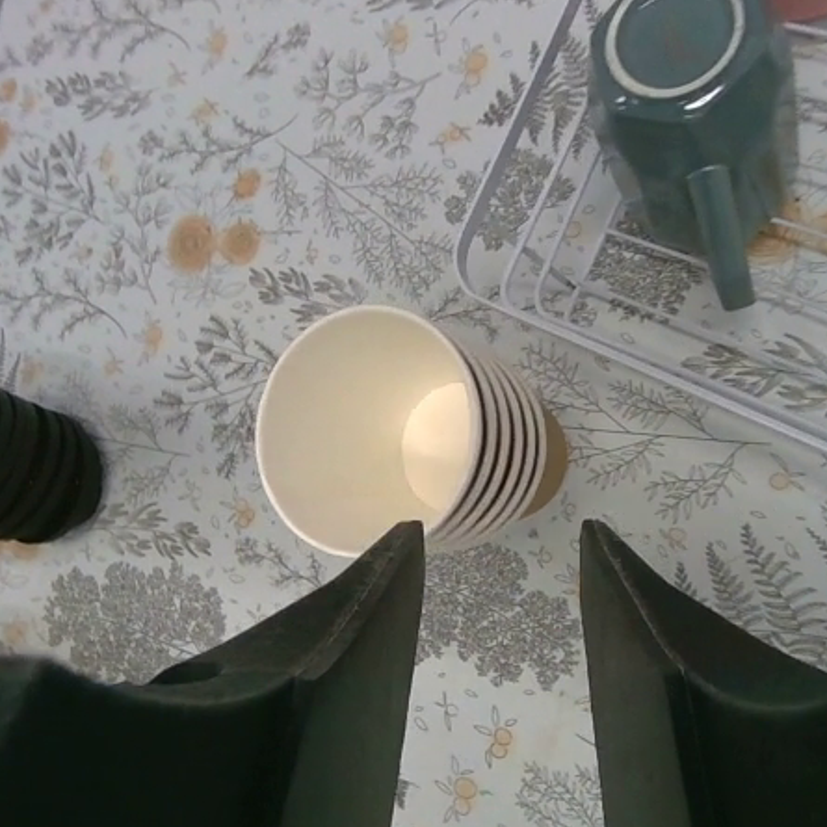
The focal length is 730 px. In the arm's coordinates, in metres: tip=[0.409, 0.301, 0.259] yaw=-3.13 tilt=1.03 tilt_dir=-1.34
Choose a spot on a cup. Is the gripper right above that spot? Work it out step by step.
Cup: at (391, 420)
Spot straight below the gripper: (666, 538)
Gap right in the picture ≈ -0.099 m
Gap up in the picture ≈ 0.049 m
Picture right, in the arm's axes = (cos(yaw), sin(yaw)) = (cos(-3.13), sin(-3.13)) = (-1.000, -0.012)
Picture up, in the arm's axes = (-sin(yaw), cos(yaw)) = (0.012, -1.000)
Move = gap right · picture right + gap up · picture up = -0.099 · (-1.000, -0.012) + 0.049 · (0.012, -1.000) = (0.100, -0.048) m
New position = tip + move = (0.409, 0.301) + (0.100, -0.048) = (0.509, 0.253) m
Distance to move = √(0.100² + (-0.048)²) = 0.111 m
Lined up (within 0.02 m)? 0.111 ≥ 0.02, so no
